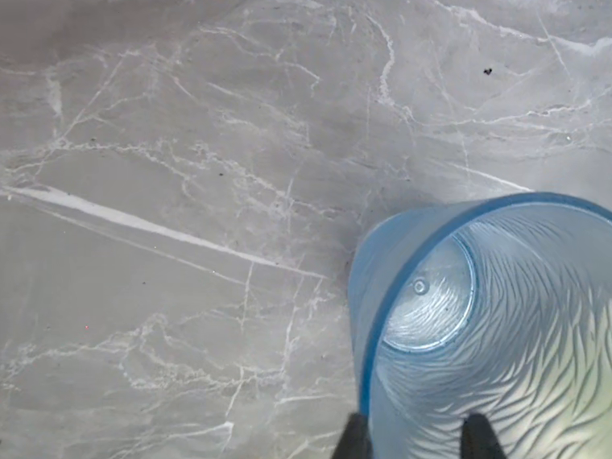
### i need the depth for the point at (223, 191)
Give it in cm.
approximately 25.9 cm

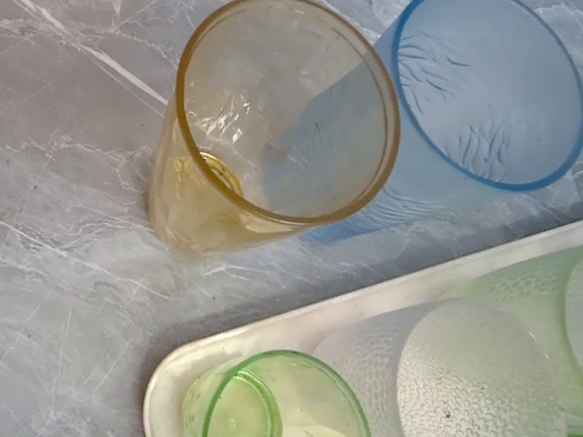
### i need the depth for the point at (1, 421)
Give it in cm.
approximately 23.3 cm

